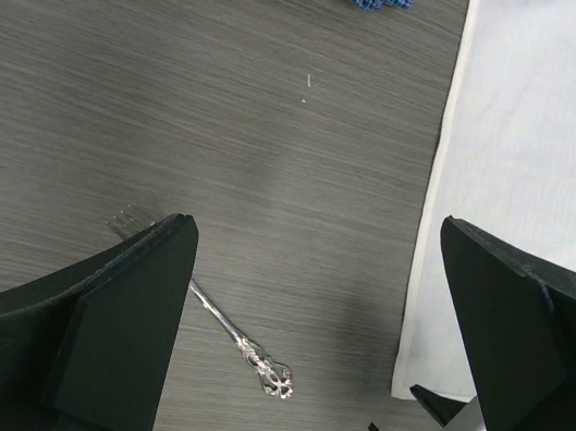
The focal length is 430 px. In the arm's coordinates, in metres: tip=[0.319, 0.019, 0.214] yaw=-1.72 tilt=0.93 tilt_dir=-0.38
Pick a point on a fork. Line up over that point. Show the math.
Fork: at (234, 339)
Where the gripper would land: (246, 200)
Offset right in the picture ≈ -0.010 m
Offset up in the picture ≈ -0.111 m
Picture right, in the arm's axes = (cos(yaw), sin(yaw)) = (cos(-1.72), sin(-1.72)) = (-0.149, -0.989)
Picture up, in the arm's axes = (-sin(yaw), cos(yaw)) = (0.989, -0.149)
Move = offset right × picture right + offset up × picture up = -0.010 × (-0.149, -0.989) + (-0.111) × (0.989, -0.149) = (-0.108, 0.026) m
Goal = tip + move = (0.319, 0.019) + (-0.108, 0.026) = (0.211, 0.045) m
Length of the move = √((-0.108)² + 0.026²) = 0.111 m
Lined up to begin with (within 0.02 m)? 0.111 ≥ 0.02, so no
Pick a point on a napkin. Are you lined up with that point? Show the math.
Napkin: at (566, 125)
Where the gripper would land: (246, 200)
Offset right in the picture ≈ 0.323 m
Offset up in the picture ≈ 0.070 m
Picture right, in the arm's axes = (cos(yaw), sin(yaw)) = (cos(-1.72), sin(-1.72)) = (-0.149, -0.989)
Picture up, in the arm's axes = (-sin(yaw), cos(yaw)) = (0.989, -0.149)
Move = offset right × picture right + offset up × picture up = 0.323 × (-0.149, -0.989) + 0.070 × (0.989, -0.149) = (0.021, -0.330) m
Goal = tip + move = (0.319, 0.019) + (0.021, -0.330) = (0.340, -0.311) m
Length of the move = √(0.021² + (-0.330)²) = 0.331 m
Lined up (within 0.02 m)? 0.331 ≥ 0.02, so no
